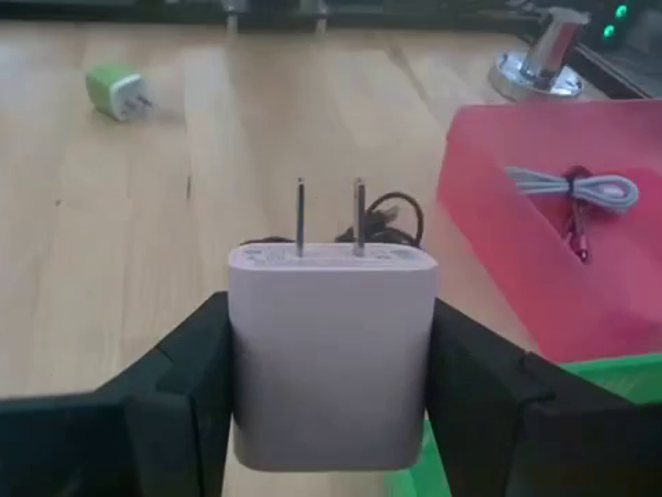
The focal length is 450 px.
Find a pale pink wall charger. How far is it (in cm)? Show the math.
Position in the image: (330, 301)
Endpoints: (233, 326), (429, 326)
Size in the image = 429 − 233 = 196 px
Physical size ≈ 3.9 cm
Distance from the camera = focal length × physical size / size in the image = 450 × 3.9 / 196 = 9.0 cm
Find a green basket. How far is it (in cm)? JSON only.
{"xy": [655, 377], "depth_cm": 20.7}
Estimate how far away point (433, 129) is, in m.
0.43
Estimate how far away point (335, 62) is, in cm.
49.5
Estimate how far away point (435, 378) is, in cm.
9.0
